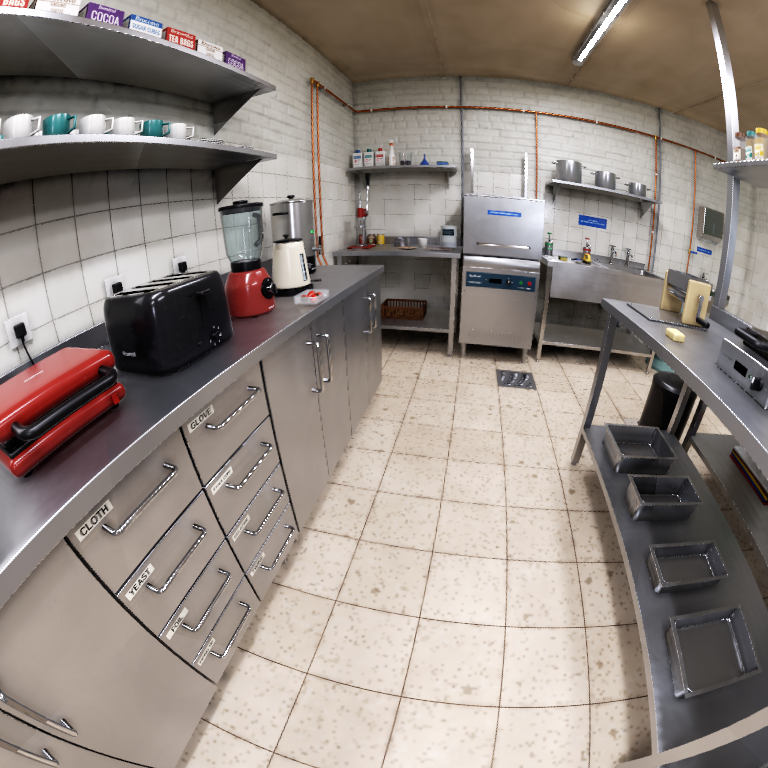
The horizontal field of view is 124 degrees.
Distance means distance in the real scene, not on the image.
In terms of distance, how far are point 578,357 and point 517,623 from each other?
106.32 inches

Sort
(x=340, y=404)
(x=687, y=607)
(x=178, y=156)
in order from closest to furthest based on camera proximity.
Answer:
(x=687, y=607)
(x=178, y=156)
(x=340, y=404)

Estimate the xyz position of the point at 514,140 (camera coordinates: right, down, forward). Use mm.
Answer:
(1208, -2253, 2595)

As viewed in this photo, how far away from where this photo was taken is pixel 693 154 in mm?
2047

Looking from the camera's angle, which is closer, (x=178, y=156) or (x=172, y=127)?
(x=172, y=127)

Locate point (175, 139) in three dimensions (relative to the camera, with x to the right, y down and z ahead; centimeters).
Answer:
(-62.9, -73.7, 76.1)

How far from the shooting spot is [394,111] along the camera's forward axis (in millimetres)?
2710

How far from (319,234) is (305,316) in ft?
5.809

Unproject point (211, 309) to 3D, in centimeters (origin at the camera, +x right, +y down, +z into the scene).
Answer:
(-42.6, -18.4, 79.3)

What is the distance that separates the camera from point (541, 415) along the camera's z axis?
217.0 centimetres

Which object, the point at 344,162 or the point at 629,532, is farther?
the point at 344,162

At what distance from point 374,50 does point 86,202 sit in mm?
2511

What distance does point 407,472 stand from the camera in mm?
1745

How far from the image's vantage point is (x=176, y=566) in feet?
1.955

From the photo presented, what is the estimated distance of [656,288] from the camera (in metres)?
2.327

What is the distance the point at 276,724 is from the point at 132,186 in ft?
6.020

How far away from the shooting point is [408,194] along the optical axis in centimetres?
308.1

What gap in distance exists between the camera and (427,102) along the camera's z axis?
2599mm

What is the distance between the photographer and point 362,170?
9.363 feet

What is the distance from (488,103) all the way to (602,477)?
3.232 meters

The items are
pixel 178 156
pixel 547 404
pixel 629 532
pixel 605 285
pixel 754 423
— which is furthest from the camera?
pixel 605 285

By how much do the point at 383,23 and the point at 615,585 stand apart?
3.360 meters

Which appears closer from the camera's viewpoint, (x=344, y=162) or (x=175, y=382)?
(x=175, y=382)
